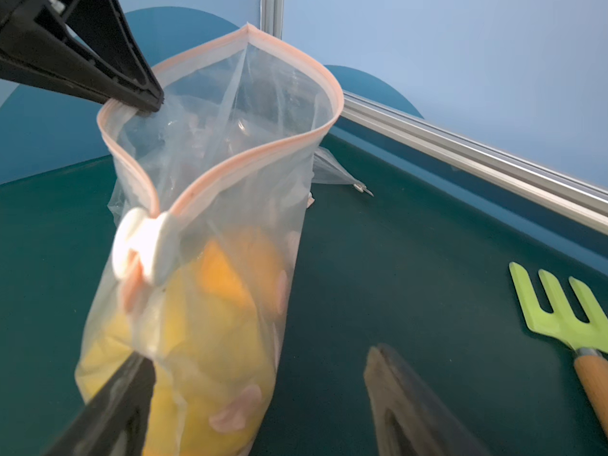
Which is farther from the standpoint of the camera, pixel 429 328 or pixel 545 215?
pixel 545 215

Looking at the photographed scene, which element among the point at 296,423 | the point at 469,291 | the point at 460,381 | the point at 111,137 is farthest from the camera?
the point at 469,291

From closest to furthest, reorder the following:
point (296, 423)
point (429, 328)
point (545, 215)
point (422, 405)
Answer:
point (422, 405)
point (296, 423)
point (429, 328)
point (545, 215)

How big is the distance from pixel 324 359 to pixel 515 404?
0.143m

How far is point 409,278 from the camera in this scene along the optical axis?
375 millimetres

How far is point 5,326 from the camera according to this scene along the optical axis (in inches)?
10.41

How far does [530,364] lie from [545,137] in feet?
0.795

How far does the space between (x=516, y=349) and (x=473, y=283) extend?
70mm

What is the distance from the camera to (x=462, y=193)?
48.5 cm

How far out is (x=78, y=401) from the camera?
23.4 centimetres

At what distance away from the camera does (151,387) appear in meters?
0.096

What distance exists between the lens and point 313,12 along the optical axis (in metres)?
0.573

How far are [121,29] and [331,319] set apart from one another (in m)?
0.274

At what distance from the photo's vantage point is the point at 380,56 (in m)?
0.518

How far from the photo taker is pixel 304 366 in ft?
0.927

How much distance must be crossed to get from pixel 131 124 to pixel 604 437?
37.5 cm

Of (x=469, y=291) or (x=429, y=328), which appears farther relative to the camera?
(x=469, y=291)

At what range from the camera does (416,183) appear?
0.529m

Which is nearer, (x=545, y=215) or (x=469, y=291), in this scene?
(x=469, y=291)

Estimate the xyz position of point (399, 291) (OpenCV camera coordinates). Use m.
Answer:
(0.094, 0.058, 0.359)

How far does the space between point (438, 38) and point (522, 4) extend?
95mm

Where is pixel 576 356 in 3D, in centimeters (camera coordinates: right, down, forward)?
(22.5, 9.8, 32.6)

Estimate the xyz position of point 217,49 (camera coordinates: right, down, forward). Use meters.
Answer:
(-0.054, -0.103, 0.184)
